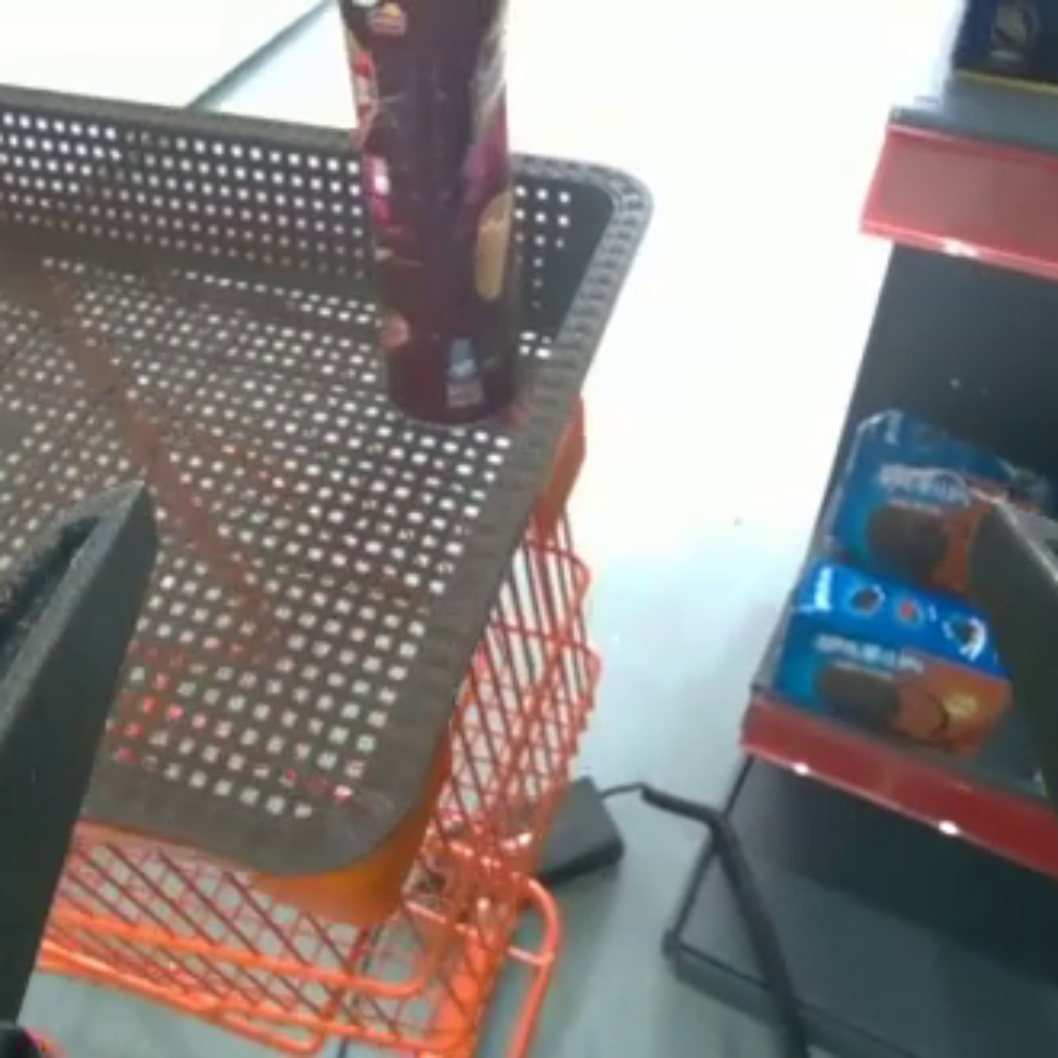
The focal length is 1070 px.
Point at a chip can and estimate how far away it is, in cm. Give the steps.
Position in the image: (434, 197)
Endpoints: (369, 214), (510, 208)
Span in pixels = √((510 - 369)² + (214 - 208)²) = 141 px
Physical span ≈ 5.5 cm
Depth = focal length × physical span / span in pixels = 1070 × 5.5 / 141 = 41.7 cm
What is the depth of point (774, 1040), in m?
0.99
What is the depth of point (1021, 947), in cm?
96.9
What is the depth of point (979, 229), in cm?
39.5
